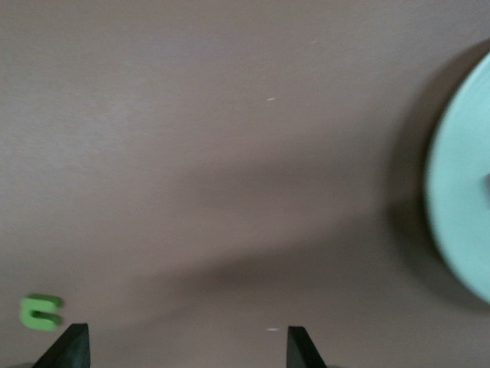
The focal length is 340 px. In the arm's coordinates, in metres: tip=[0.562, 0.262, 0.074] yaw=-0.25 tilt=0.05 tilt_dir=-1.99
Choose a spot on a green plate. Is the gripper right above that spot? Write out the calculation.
Green plate: pixel (458, 174)
Where the gripper would land: (197, 276)
Error right in the picture ~ 0.173 m
Error up in the picture ~ 0.071 m
Picture right, in the arm's axes = (cos(yaw), sin(yaw)) = (cos(-0.25), sin(-0.25)) = (0.969, -0.247)
Picture up, in the arm's axes = (-sin(yaw), cos(yaw)) = (0.247, 0.969)
Move = error right * picture right + error up * picture up = 0.173 * (0.969, -0.247) + 0.071 * (0.247, 0.969) = (0.185, 0.026) m
Goal = tip + move = (0.562, 0.262) + (0.185, 0.026) = (0.747, 0.288) m
Length of the move = sqrt(0.185**2 + 0.026**2) = 0.187 m
Lined up (within 0.02 m)? 0.187 >= 0.02, so no
